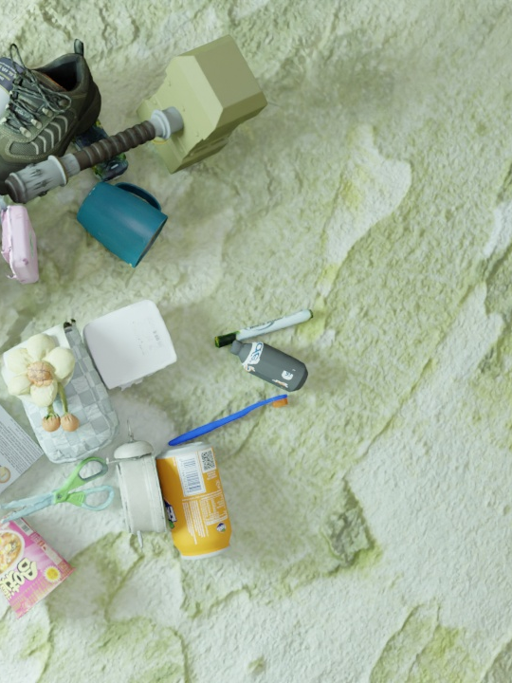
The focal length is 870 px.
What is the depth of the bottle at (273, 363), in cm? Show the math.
Opposite edges: (231, 344), (305, 381)
Real size: about 11.4 cm
Apparent size = sqrt((305 - 231)^2 + (381 - 344)^2) = 83 px
Distance = focal length * real size / apparent size = 870 * 11.4 / 83 = 119.5 cm
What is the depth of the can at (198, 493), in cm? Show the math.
Opposite edges: (182, 444), (206, 556)
Real size: about 15.1 cm
Apparent size = sqrt((206 - 182)^2 + (556 - 444)^2) = 115 px
Distance = focal length * real size / apparent size = 870 * 15.1 / 115 = 114.2 cm
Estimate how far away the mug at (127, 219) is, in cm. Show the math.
Opposite edges: (87, 194), (155, 240)
Real size: about 11.0 cm
Apparent size = sqrt((155 - 87)^2 + (240 - 194)^2) = 82 px
Distance = focal length * real size / apparent size = 870 * 11.0 / 82 = 116.7 cm
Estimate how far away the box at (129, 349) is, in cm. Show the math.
Opposite edges: (93, 360), (167, 328)
Real size: about 10.9 cm
Apparent size = sqrt((167 - 93)^2 + (360 - 328)^2) = 81 px
Distance = focal length * real size / apparent size = 870 * 10.9 / 81 = 117.1 cm
